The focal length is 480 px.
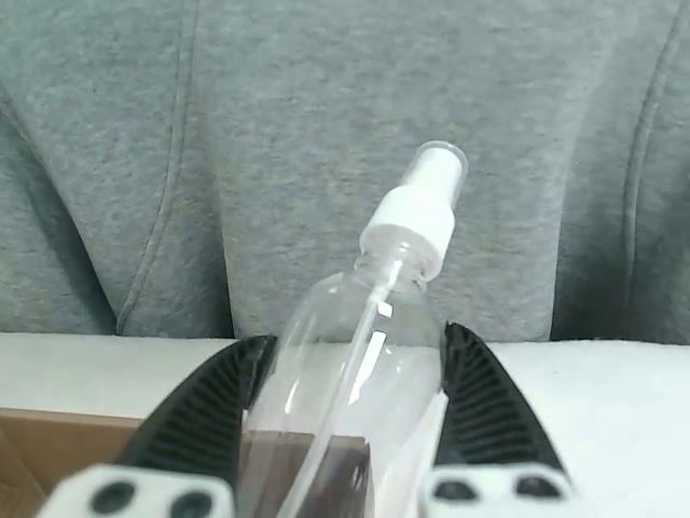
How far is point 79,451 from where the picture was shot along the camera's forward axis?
187mm

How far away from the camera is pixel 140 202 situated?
26.7cm

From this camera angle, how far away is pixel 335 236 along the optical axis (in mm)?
233

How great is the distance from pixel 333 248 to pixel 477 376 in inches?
5.40

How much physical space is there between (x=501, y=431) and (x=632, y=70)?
0.606ft

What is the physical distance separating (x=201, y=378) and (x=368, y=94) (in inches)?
5.59

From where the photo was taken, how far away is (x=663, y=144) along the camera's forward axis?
0.755ft

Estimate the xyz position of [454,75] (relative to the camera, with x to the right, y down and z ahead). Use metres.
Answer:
(0.040, -0.074, 0.196)

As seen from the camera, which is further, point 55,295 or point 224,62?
point 55,295

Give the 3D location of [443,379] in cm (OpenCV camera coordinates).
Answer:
(2.1, 2.8, 11.5)

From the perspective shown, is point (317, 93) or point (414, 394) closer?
point (414, 394)

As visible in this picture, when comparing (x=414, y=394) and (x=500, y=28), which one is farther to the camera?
(x=500, y=28)

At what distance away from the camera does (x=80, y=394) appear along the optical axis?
10.63 inches

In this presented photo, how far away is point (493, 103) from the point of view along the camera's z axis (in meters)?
0.199

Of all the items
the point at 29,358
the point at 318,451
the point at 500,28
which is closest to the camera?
the point at 318,451

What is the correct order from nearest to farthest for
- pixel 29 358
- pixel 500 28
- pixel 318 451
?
pixel 318 451, pixel 500 28, pixel 29 358

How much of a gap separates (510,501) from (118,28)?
0.236 metres

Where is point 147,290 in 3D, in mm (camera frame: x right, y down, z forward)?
(-128, 19, 300)

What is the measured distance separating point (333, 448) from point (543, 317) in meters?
0.177

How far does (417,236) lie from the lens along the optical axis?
0.123 metres

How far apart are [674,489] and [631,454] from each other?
19mm

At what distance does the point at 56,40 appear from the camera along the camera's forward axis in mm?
228

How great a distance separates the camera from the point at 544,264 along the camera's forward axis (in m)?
0.237
